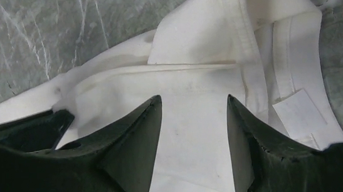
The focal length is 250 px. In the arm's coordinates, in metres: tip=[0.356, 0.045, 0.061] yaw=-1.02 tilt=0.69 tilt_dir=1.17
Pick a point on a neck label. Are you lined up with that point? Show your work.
Neck label: at (298, 111)
Spot straight below the gripper: (211, 86)
Offset right in the picture ≈ 0.057 m
Offset up in the picture ≈ -0.016 m
Picture right, in the arm's axes = (cos(yaw), sin(yaw)) = (cos(-1.02), sin(-1.02)) = (0.523, -0.852)
Picture up, in the arm's axes = (-sin(yaw), cos(yaw)) = (0.852, 0.523)
Move = offset right * picture right + offset up * picture up = 0.057 * (0.523, -0.852) + (-0.016) * (0.852, 0.523) = (0.016, -0.057) m
Target = tip + move = (0.356, 0.045) + (0.016, -0.057) = (0.372, -0.012) m
Length of the move = sqrt(0.016^2 + (-0.057)^2) = 0.059 m
Lined up (within 0.02 m)? 0.059 >= 0.02, so no
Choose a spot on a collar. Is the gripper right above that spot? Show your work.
Collar: at (247, 36)
Spot straight below the gripper: (211, 86)
Offset right in the picture ≈ 0.024 m
Offset up in the picture ≈ 0.038 m
Picture right, in the arm's axes = (cos(yaw), sin(yaw)) = (cos(-1.02), sin(-1.02)) = (0.523, -0.852)
Picture up, in the arm's axes = (-sin(yaw), cos(yaw)) = (0.852, 0.523)
Move = offset right * picture right + offset up * picture up = 0.024 * (0.523, -0.852) + 0.038 * (0.852, 0.523) = (0.045, -0.001) m
Target = tip + move = (0.356, 0.045) + (0.045, -0.001) = (0.401, 0.044) m
Length of the move = sqrt(0.045^2 + (-0.001)^2) = 0.045 m
Lined up (within 0.02 m)? 0.045 >= 0.02, so no
